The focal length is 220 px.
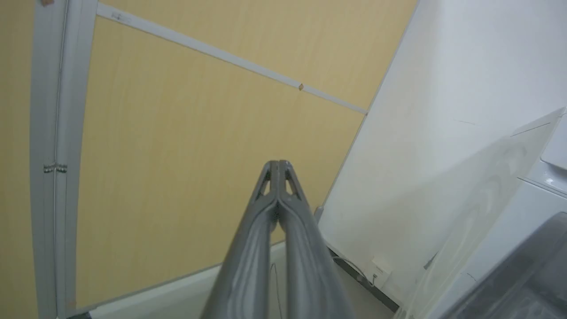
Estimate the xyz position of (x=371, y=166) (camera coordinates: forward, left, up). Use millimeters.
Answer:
(1027, -435, -61)

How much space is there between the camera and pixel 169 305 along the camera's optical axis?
0.692 metres

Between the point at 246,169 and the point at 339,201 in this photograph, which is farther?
the point at 339,201

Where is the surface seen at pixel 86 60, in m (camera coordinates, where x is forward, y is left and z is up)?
(0.343, 0.319, 0.155)

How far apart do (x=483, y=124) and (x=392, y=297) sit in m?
0.807

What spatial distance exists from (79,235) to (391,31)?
1.220 m

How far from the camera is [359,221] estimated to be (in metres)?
1.056

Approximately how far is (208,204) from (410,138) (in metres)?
0.853

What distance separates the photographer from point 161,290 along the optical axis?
677 mm

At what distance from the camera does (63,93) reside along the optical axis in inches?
13.36

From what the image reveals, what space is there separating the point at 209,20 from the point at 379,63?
75.7cm

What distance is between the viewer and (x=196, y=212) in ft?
2.099

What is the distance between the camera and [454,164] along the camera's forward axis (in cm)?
81.5

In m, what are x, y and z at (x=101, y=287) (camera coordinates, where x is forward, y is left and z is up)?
(0.548, 0.470, -0.352)

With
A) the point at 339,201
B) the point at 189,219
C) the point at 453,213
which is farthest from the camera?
the point at 339,201

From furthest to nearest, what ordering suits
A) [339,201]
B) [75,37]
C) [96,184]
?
[339,201], [96,184], [75,37]

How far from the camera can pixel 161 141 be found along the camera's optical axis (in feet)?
1.612

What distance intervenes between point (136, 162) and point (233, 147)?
0.242m

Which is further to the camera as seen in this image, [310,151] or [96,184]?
[310,151]

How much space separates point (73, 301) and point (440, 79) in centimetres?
140.5

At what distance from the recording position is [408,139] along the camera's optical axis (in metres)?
0.927

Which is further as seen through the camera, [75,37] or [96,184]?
[96,184]

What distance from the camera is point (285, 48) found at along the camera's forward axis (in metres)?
0.598
